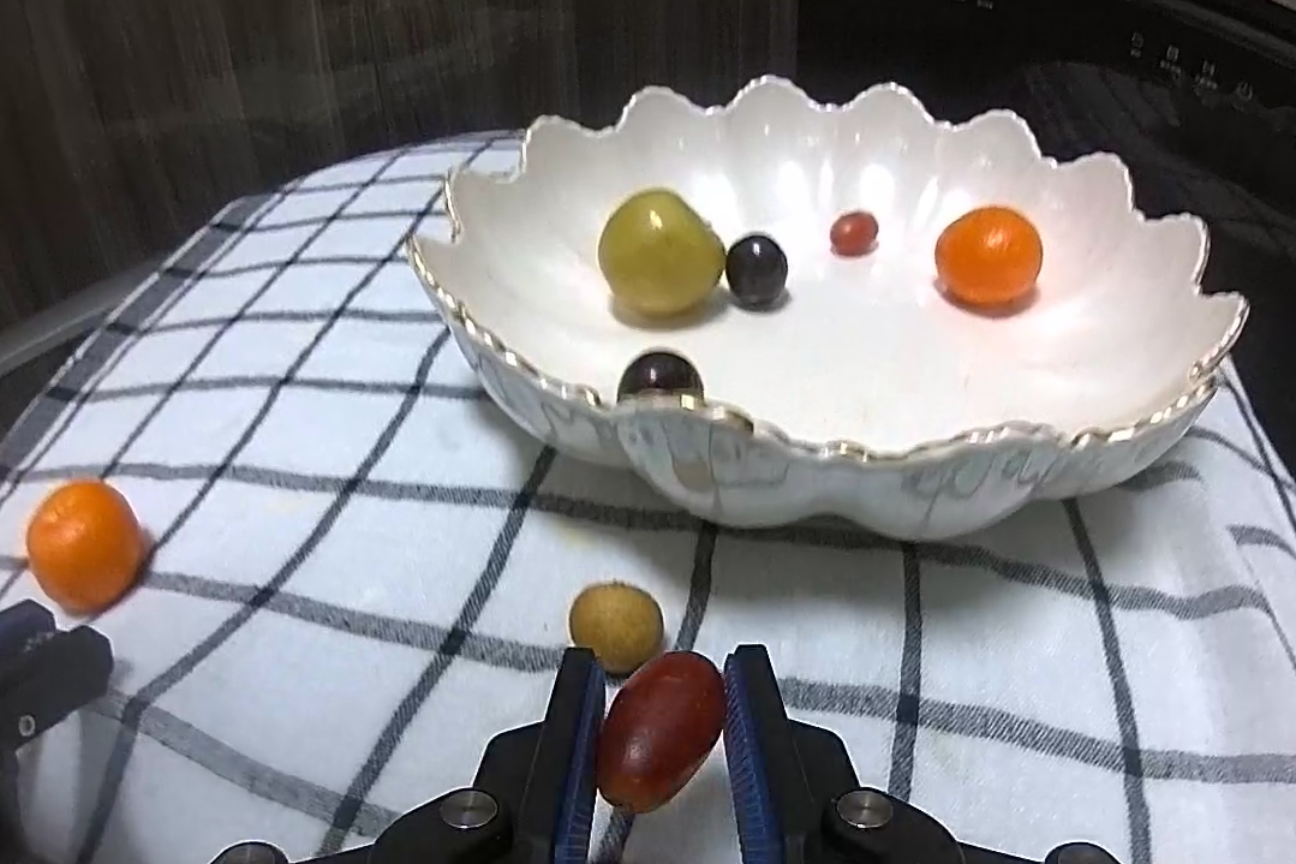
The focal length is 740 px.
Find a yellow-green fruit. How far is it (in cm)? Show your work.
Position in the image: (661, 261)
Endpoints: (614, 210), (699, 302)
Size in the image = √((699 - 614)² + (302 - 210)²) = 125 px
True size ≈ 4.7 cm
Distance = focal length × true size / size in the image = 740 × 4.7 / 125 = 27.8 cm
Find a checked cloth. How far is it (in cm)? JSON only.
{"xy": [1154, 668], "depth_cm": 16.4}
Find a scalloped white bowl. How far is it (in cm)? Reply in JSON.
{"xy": [875, 403], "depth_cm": 24.4}
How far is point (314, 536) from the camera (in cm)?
21.9
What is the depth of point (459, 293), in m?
0.23
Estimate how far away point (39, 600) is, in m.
0.19
